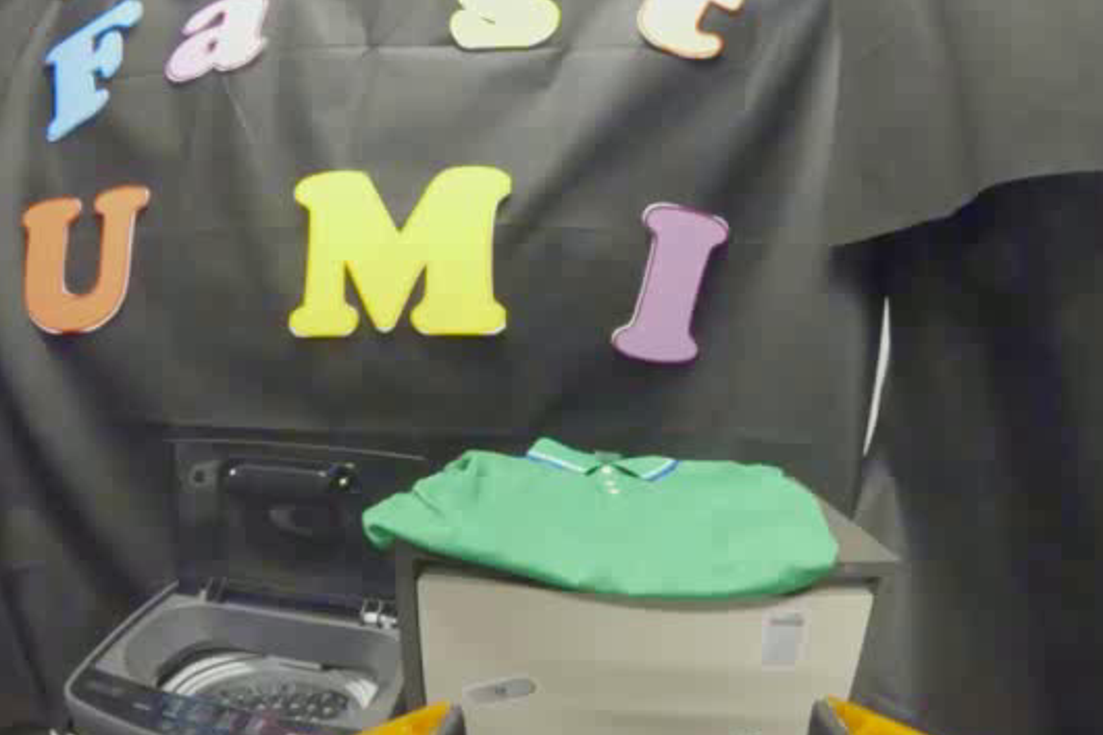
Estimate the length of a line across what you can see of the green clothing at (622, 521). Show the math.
Real size ≈ 34.6 cm
Opposite edges: (397, 495), (835, 547)
Apparent size = √((835 - 397)² + (547 - 495)²) = 441 px
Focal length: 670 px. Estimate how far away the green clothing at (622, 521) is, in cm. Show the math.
Depth = focal length · real size / apparent size = 670 · 34.6 / 441 = 52.6 cm
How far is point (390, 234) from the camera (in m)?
0.960
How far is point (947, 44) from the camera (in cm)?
62.3
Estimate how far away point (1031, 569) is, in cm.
69.6
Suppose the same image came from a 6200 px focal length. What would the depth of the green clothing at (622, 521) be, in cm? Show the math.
Depth = focal length · real size / apparent size = 6200 · 34.6 / 441 = 486.4 cm
